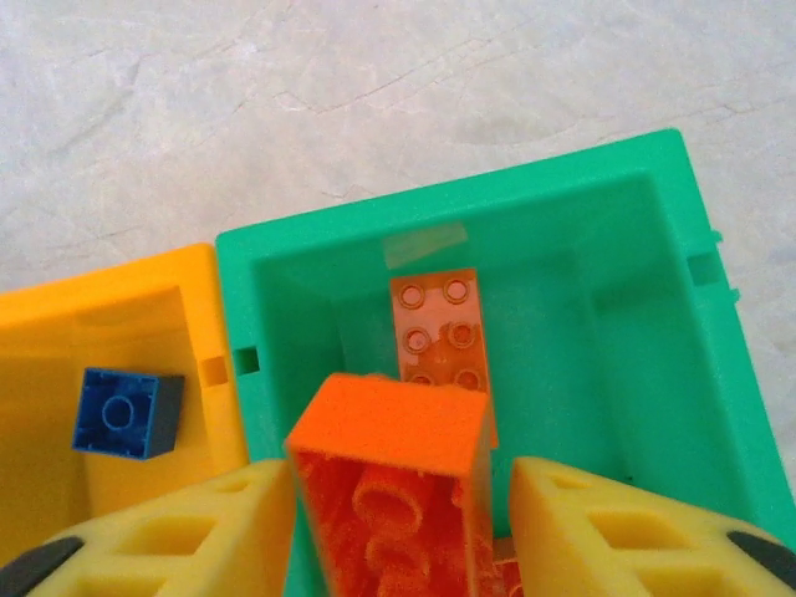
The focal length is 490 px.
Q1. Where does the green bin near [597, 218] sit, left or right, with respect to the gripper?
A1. right

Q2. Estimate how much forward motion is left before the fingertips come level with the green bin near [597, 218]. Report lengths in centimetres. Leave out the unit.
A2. 7.4

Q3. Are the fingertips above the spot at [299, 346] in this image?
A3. no

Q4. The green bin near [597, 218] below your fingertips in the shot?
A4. no

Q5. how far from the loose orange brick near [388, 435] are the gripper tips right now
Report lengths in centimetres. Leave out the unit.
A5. 1.3

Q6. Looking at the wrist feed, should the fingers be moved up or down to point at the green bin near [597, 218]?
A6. up

